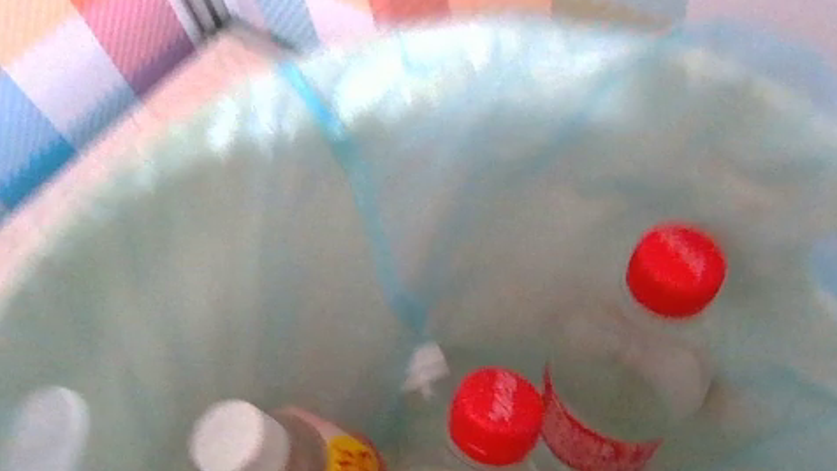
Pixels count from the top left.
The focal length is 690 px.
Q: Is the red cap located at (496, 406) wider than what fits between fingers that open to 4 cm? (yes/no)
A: No.
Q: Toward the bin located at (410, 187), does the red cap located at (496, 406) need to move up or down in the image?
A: Up.
